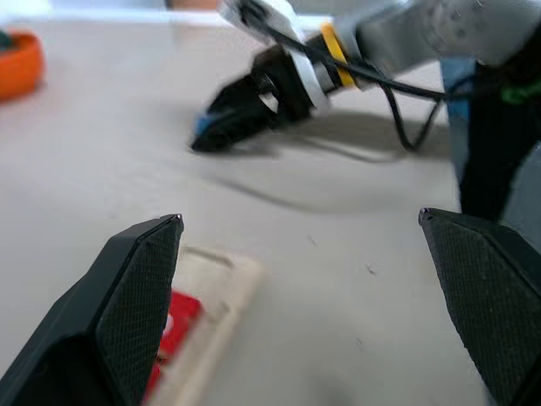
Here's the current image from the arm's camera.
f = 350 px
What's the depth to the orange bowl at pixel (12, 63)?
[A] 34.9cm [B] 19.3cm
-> [A] 34.9cm
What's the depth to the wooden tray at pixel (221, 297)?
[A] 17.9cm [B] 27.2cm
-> [A] 17.9cm
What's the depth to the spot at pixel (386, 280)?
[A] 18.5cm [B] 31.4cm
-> [A] 18.5cm
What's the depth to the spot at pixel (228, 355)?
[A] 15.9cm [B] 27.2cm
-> [A] 15.9cm
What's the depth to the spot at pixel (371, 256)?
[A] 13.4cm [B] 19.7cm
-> [B] 19.7cm
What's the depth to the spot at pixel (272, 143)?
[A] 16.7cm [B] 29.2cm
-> [B] 29.2cm
